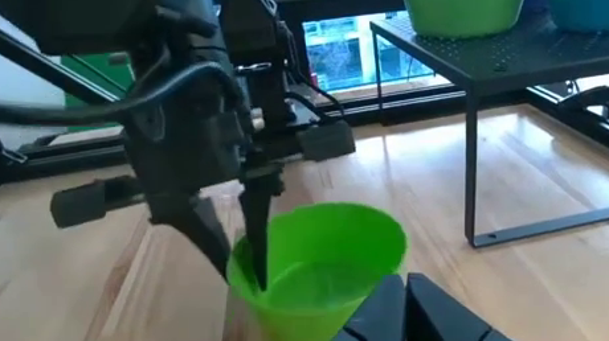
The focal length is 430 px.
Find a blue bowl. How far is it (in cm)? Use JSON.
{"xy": [595, 4], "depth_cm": 33.6}
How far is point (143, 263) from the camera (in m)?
0.376
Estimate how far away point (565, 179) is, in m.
0.431
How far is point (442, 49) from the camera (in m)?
0.357
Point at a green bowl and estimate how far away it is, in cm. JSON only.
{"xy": [336, 242], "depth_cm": 32.8}
